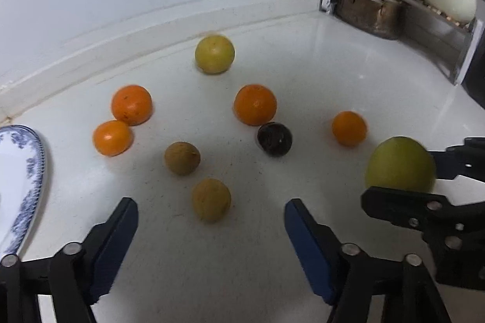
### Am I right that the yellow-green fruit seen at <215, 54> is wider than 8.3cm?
No.

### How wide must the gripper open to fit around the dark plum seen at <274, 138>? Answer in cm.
About 3.1cm.

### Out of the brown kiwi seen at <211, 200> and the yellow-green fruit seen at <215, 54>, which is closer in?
The brown kiwi.

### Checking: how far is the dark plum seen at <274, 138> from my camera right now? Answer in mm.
About 187mm.

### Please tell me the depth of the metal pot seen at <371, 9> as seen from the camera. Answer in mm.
About 392mm.

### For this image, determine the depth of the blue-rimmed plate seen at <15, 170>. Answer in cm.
About 18.7cm.

